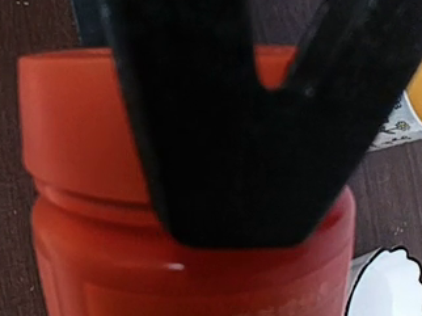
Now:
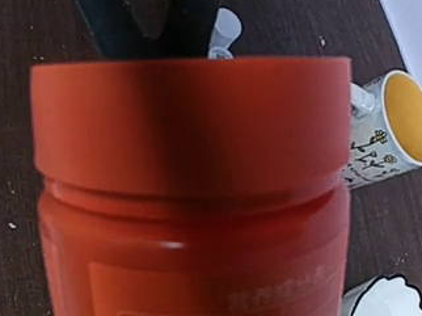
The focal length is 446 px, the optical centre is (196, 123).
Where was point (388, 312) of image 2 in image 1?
[387, 285]
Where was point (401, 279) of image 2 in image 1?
[403, 252]
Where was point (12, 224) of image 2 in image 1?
out of view
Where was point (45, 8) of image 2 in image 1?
out of view
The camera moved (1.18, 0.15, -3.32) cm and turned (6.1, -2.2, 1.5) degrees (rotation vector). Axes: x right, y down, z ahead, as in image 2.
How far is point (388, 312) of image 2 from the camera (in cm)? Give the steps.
Same point in image 1: (387, 285)
Lens distortion: too large to triangulate
Depth ≈ 41.2 cm
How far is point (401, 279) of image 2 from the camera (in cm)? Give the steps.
Same point in image 1: (403, 252)
Lens distortion: too large to triangulate
Depth ≈ 39.3 cm
